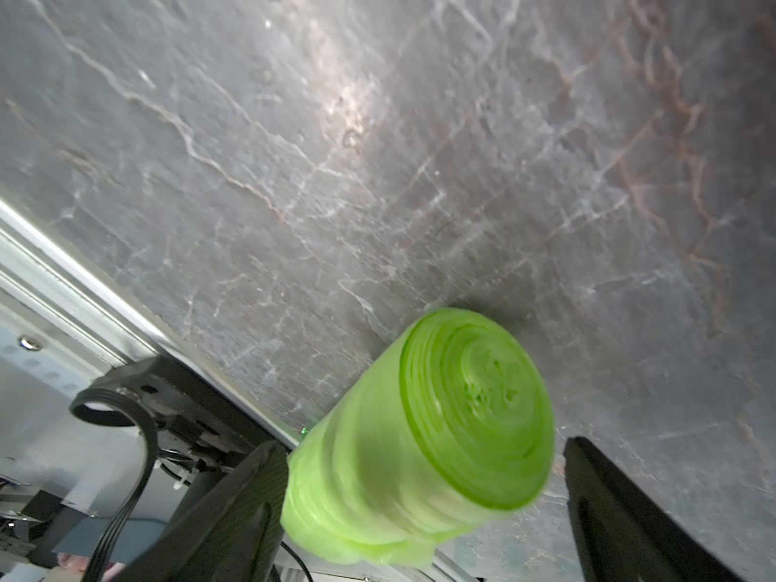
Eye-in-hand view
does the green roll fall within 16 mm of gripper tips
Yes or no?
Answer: no
